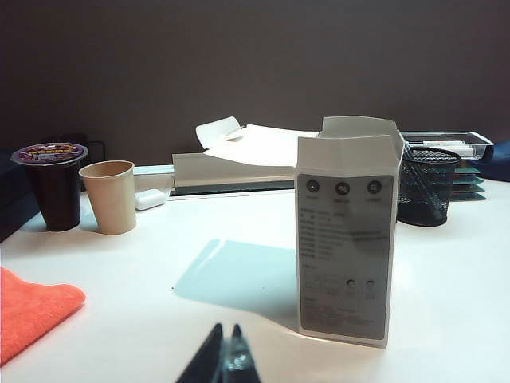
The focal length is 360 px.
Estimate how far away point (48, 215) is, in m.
0.534
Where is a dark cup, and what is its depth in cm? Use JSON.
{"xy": [52, 169], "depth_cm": 49.4}
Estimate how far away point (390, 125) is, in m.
0.351
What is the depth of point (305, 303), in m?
0.327
